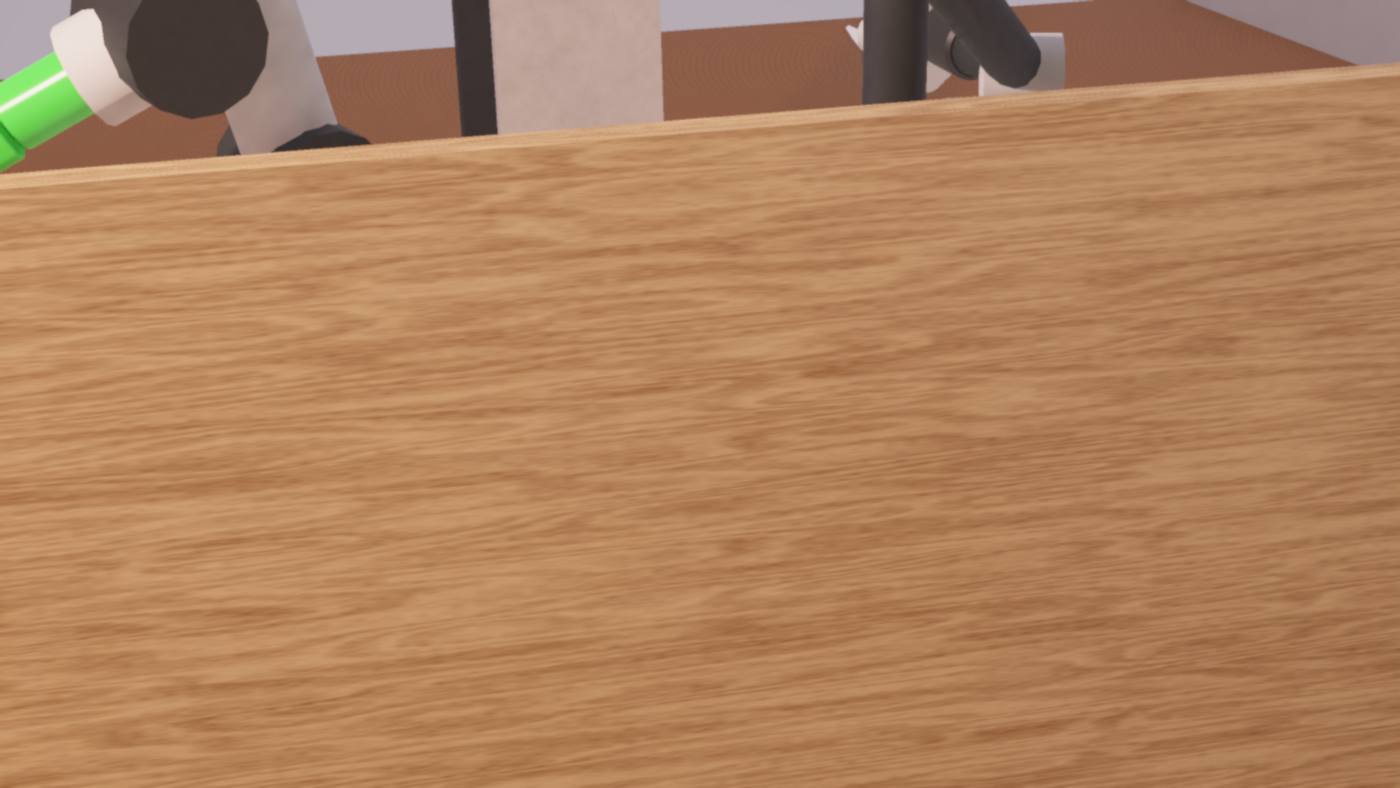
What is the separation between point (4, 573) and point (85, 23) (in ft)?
2.05

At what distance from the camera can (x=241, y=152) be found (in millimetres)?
1635

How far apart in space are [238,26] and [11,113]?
0.572 feet

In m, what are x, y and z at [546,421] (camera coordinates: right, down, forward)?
(-0.071, 0.013, 0.942)

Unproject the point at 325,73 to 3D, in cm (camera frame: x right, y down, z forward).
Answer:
(-105.5, -90.3, 574.2)

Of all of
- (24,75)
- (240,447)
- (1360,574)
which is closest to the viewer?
(240,447)

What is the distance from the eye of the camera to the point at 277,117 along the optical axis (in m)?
1.59

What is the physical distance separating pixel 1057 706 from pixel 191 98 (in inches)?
29.55

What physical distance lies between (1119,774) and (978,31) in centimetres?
50.6

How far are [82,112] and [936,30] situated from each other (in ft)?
2.05

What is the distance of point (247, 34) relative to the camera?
1.44m

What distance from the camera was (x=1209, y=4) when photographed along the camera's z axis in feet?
20.20

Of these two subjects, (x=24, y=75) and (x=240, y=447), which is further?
(x=24, y=75)

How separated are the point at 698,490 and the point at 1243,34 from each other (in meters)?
5.28

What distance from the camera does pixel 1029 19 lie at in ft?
20.02

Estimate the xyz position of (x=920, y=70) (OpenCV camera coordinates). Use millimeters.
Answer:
(135, -197, 1243)

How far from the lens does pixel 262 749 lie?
98.5 cm

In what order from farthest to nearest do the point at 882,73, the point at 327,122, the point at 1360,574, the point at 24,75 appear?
the point at 327,122 → the point at 24,75 → the point at 882,73 → the point at 1360,574

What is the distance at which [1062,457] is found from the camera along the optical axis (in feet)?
3.29

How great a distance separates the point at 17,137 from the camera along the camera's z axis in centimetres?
145.1

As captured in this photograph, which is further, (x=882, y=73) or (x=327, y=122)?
(x=327, y=122)

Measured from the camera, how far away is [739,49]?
19.263ft
